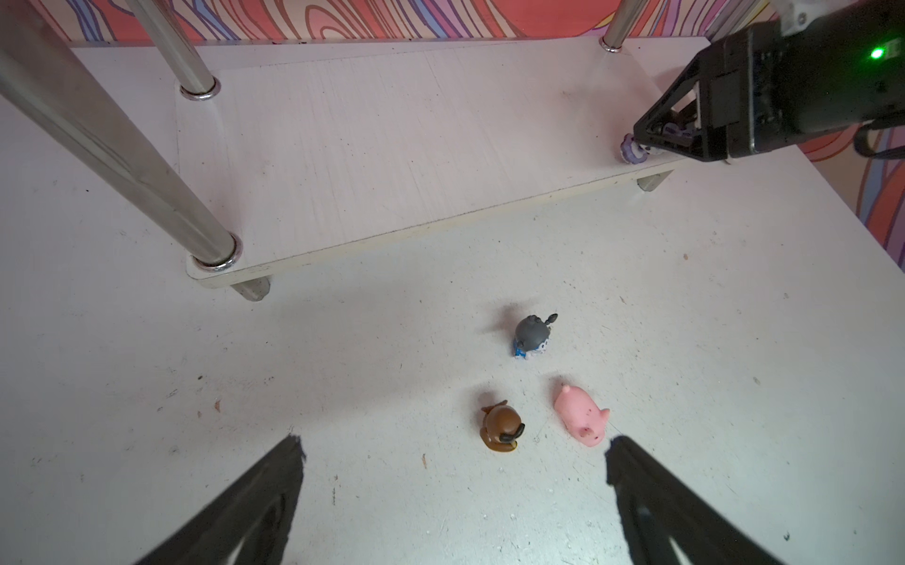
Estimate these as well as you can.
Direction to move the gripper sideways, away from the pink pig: left.
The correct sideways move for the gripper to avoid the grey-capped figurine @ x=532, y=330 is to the left.
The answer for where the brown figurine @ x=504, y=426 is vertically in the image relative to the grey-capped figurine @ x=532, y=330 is down.
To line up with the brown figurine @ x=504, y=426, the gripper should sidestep right.
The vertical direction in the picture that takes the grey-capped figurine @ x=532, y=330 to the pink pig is down.
